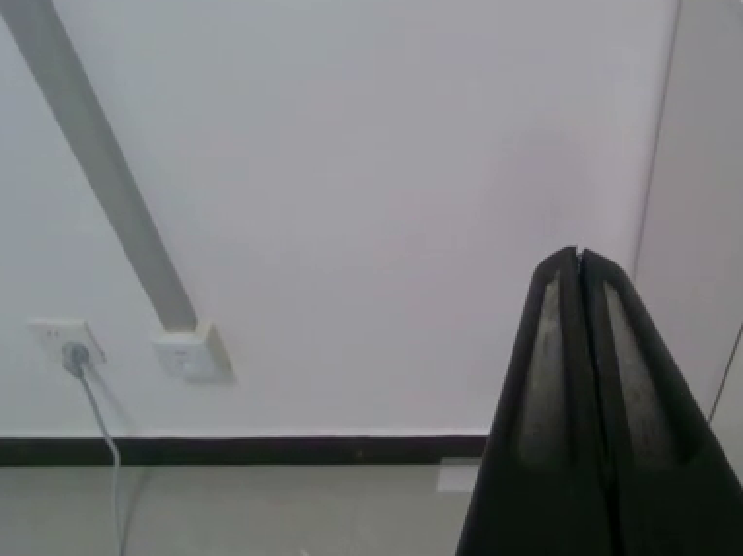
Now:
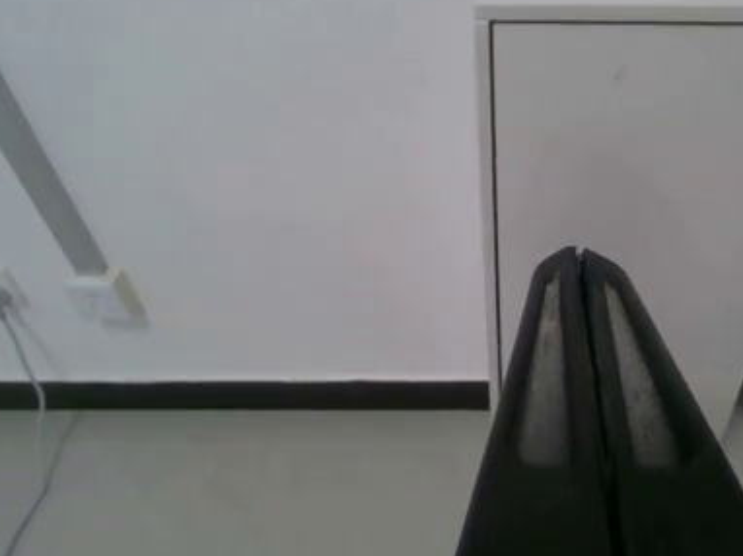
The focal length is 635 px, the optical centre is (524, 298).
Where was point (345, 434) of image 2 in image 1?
[443, 491]
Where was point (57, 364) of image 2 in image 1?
[133, 420]
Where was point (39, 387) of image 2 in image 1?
[113, 444]
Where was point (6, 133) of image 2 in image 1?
[106, 185]
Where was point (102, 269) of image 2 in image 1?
[191, 325]
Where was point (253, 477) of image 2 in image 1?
[349, 542]
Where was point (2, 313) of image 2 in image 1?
[79, 370]
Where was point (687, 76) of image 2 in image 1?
out of view
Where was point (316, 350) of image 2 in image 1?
[416, 404]
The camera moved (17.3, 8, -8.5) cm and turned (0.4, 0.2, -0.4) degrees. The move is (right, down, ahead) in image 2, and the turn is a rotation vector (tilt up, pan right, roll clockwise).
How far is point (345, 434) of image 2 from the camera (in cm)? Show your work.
Same point in image 1: (443, 491)
Lens distortion: small
With the camera's turn undone = (443, 491) rotated by (-0.4, -0.2, 0.4) degrees = (439, 495)
Parallax in x = 439 − 345 = 94 px
Pixels from centre = 439 − 524 = -85 px
Depth = (focal length × move right − pixels from centre × move ahead) / parallax = (635 × 17.3 − (-85) × (-8.5)) / 94 = (10985.5 − 722.5) / 94 = 10263 / 94 = 109.2 cm
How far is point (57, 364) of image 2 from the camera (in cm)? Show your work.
Same point in image 1: (133, 420)
Lens distortion: small
With the camera's turn undone = (133, 420) rotated by (-0.4, -0.2, 0.4) degrees = (129, 422)
Parallax in x = 129 − 57 = 72 px
Pixels from centre = 129 − 524 = -395 px
Depth = (focal length × move right − pixels from centre × move ahead) / parallax = (635 × 17.3 − (-395) × (-8.5)) / 72 = (10985.5 − 3357.5) / 72 = 7628 / 72 = 105.9 cm
